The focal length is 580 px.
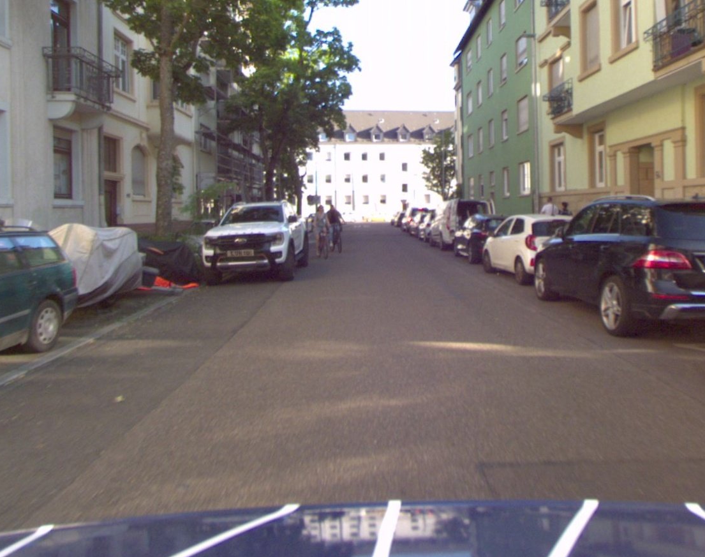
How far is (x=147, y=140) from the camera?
20.3 meters

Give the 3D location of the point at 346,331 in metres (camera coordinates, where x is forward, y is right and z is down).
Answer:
(8.21, -0.04, 0.70)

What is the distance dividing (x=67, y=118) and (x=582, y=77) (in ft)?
44.8

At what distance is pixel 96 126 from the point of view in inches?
616

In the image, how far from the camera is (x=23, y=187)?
13.2 metres

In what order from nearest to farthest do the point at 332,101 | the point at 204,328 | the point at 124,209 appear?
1. the point at 204,328
2. the point at 124,209
3. the point at 332,101

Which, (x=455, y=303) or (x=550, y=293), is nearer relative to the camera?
(x=550, y=293)

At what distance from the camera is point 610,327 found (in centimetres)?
699

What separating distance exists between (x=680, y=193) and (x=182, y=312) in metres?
11.1

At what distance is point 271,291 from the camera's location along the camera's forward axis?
1266 cm

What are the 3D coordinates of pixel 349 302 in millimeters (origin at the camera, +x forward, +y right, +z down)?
(10748, 2, 392)

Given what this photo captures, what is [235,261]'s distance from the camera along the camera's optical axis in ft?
41.0

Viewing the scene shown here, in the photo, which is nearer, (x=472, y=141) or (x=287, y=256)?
(x=287, y=256)

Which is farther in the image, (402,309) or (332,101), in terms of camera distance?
(332,101)

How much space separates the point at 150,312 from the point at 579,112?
13.0 m

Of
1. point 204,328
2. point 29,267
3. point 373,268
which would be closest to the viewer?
point 29,267

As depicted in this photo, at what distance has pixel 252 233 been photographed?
12.8 meters

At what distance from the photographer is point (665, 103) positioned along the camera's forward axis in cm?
1321

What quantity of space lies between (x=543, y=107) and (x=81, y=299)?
20.0 metres

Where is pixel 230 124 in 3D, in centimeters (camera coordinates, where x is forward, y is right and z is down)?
(3002, -621, -808)

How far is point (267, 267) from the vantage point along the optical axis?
12.6 meters

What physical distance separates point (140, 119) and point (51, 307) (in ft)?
46.3

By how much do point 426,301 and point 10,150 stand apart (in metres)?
9.39
